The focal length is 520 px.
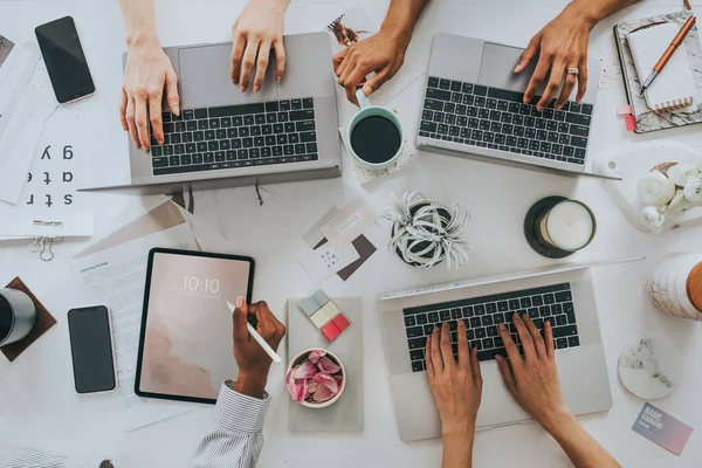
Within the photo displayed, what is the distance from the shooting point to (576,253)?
1.07 m

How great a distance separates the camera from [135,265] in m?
1.07

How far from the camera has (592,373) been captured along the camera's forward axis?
104 centimetres

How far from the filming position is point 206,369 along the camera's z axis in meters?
1.04

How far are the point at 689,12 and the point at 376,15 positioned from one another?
25.2 inches

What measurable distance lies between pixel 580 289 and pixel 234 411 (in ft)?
2.30

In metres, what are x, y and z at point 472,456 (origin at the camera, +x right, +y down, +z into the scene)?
(0.24, 0.44, 1.03)

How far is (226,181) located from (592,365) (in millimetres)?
807

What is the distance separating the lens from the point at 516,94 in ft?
3.26

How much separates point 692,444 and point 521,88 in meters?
0.79

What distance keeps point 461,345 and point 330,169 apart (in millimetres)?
425

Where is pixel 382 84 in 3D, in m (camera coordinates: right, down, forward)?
(0.06, -0.29, 1.02)

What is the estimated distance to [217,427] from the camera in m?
0.95

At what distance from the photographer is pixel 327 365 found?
1.02 m

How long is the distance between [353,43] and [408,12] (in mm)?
126

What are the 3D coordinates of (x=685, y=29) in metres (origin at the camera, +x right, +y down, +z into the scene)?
(0.67, -0.41, 1.05)

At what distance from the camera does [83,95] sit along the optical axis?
1.08 m

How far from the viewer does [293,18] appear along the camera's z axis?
3.55 feet
